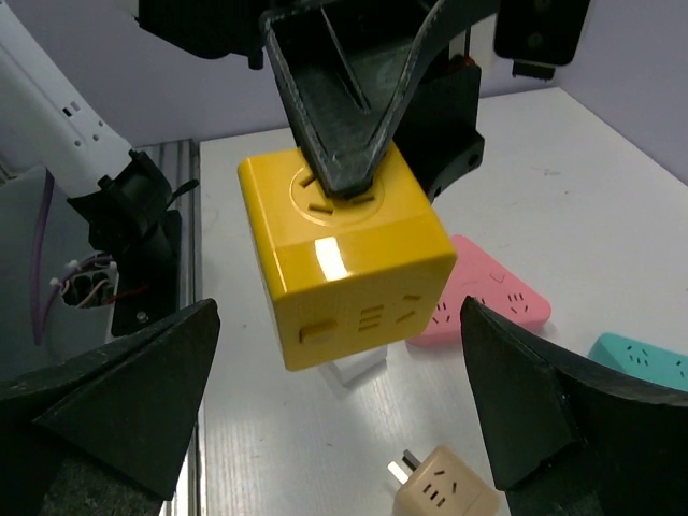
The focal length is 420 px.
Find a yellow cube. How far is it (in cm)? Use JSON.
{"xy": [357, 269], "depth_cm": 12.5}
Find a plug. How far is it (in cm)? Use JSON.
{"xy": [441, 486], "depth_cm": 30.3}
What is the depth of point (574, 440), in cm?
7.0
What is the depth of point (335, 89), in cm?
15.6
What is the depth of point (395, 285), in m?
0.134
